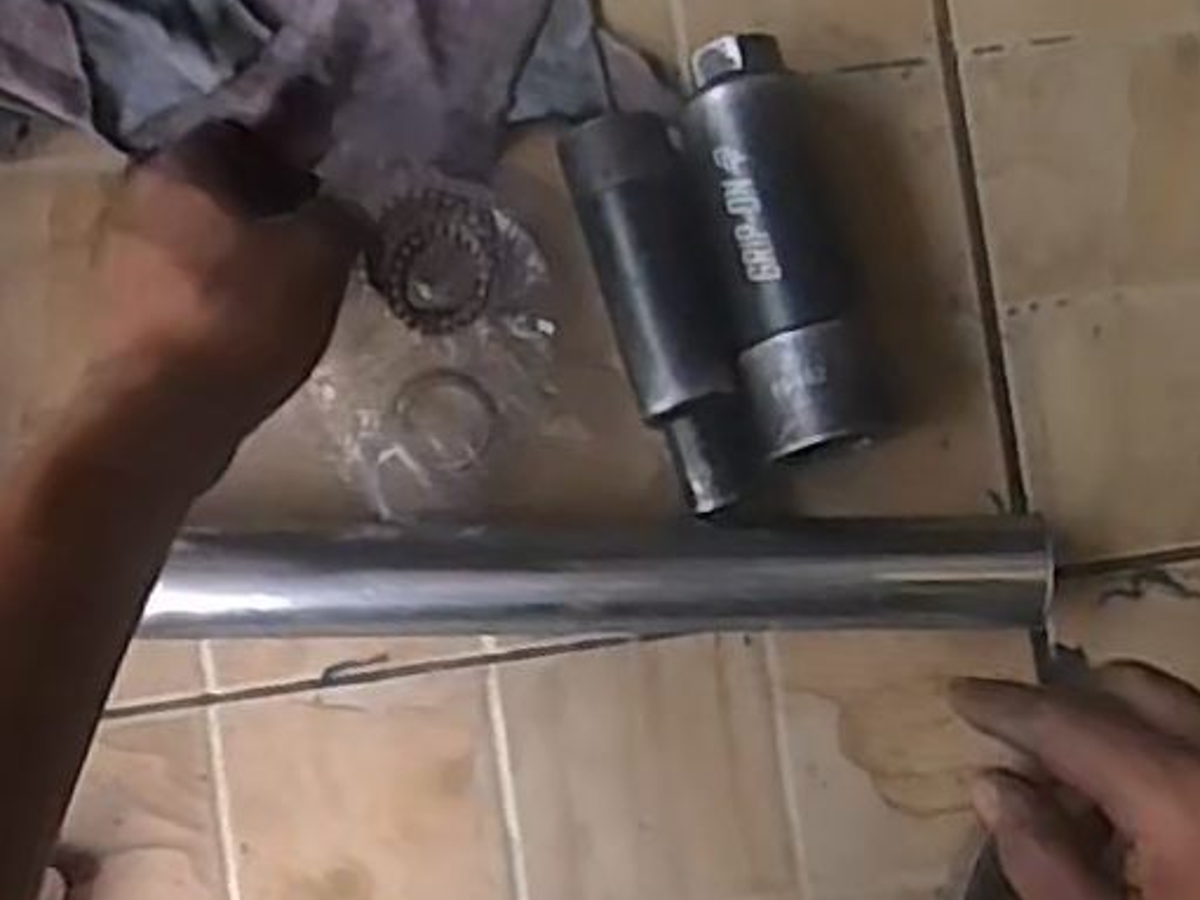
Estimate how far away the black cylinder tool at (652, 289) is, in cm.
52.5
